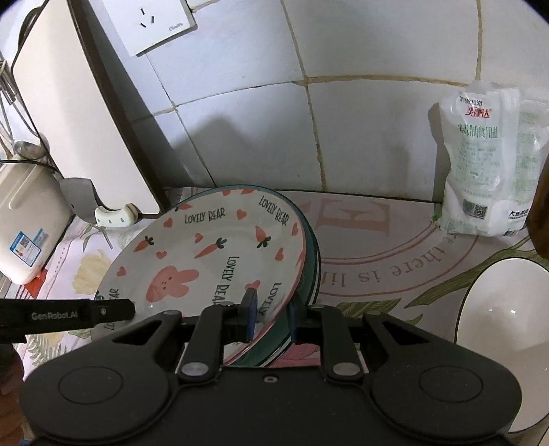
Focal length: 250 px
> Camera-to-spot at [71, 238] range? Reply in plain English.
I'd say 40.1 cm.
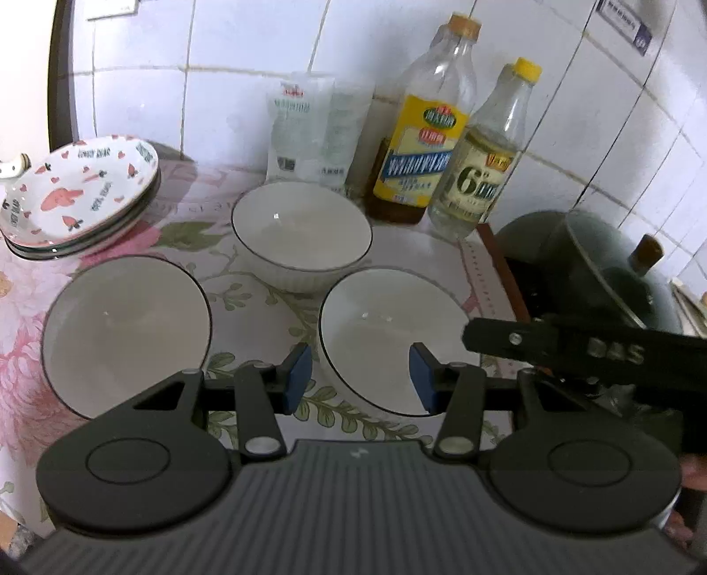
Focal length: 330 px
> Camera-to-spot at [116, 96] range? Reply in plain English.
I'd say 30.5 cm.
